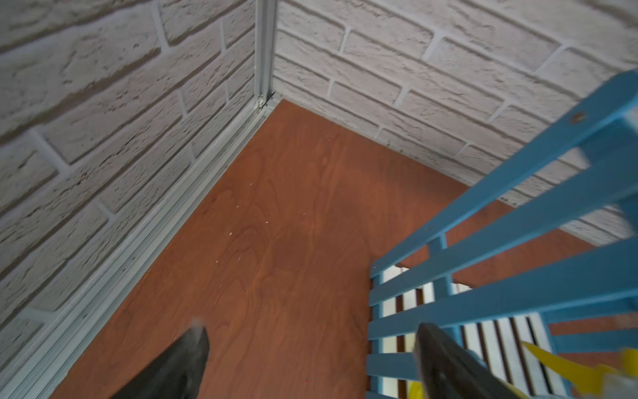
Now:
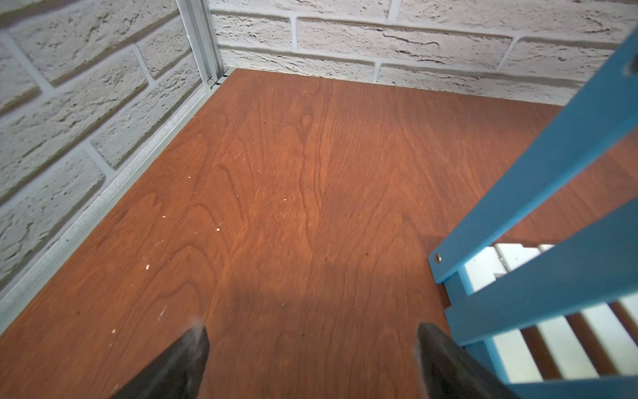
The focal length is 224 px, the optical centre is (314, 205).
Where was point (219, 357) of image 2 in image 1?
[266, 285]
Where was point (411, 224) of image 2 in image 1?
[367, 246]
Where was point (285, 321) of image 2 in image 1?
[297, 277]
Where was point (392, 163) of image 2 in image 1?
[369, 206]
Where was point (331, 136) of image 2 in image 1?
[338, 176]
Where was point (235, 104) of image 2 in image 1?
[280, 132]
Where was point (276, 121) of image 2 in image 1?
[306, 155]
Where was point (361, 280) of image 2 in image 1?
[335, 267]
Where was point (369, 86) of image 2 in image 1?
[371, 142]
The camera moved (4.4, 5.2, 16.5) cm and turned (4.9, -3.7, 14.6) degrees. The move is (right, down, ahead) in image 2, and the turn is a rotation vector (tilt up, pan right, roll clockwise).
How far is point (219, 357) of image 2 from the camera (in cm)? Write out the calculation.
In image 1: (266, 285)
Lens distortion: small, but non-square pixels can throw off triangulation
Depth by eye ≈ 14.0 cm
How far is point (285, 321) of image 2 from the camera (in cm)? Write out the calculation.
In image 1: (297, 277)
Lens distortion: small, but non-square pixels can throw off triangulation
Depth by eye ≈ 15.3 cm
